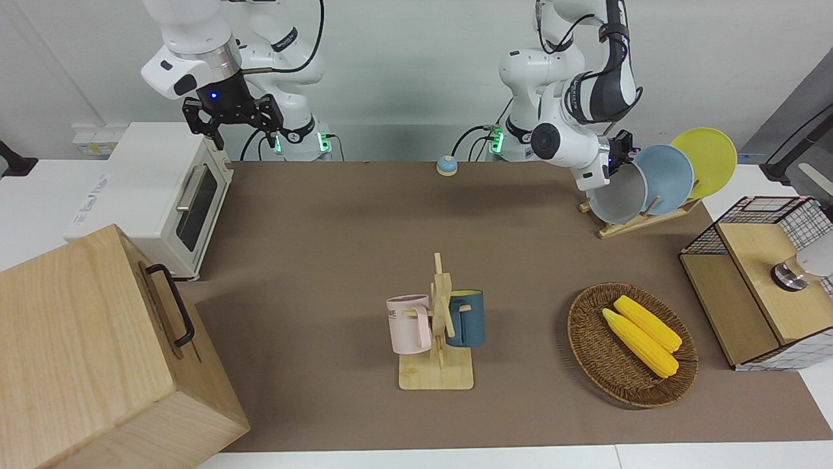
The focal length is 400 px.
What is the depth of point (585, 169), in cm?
88.0
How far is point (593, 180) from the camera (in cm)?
87.6
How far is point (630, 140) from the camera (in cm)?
93.9
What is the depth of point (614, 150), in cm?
89.4
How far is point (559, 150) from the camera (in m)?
0.785
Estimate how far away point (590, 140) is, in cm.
83.0
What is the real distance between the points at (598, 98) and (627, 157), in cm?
31.5
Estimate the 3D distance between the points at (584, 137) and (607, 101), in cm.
9.3
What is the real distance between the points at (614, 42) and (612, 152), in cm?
24.3
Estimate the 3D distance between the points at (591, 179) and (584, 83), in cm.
21.3
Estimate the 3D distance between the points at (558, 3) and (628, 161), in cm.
41.9
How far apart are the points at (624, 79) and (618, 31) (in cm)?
9.7
